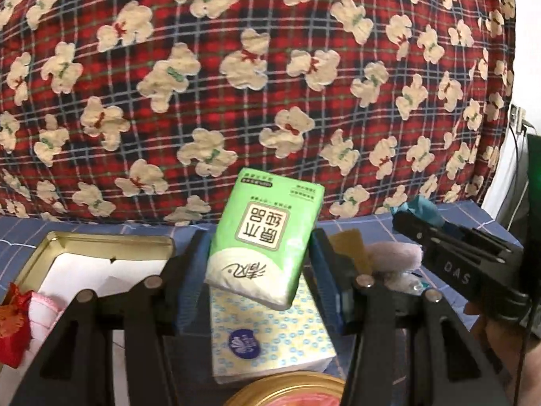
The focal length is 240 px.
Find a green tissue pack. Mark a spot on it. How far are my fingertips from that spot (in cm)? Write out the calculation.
Where the fingertips would meet: pixel (259, 236), depth ~ 13.1 cm
Green tissue pack: pixel (269, 214), depth ~ 11.9 cm
Ahead = object depth - fingertip depth = 11.9 - 13.1 = -1.2 cm
Right of the fingertips ~ 0.5 cm
Down from the fingertips ~ -1.4 cm
Total distance = sqrt(ahead**2 + right**2 + down**2) = sqrt((-1.2)**2 + 0.5**2 + (-1.4)**2) = 1.9 cm
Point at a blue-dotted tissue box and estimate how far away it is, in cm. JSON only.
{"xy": [256, 341], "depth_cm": 15.1}
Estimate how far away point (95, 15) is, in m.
0.197
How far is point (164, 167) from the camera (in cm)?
30.9
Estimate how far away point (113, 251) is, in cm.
26.5
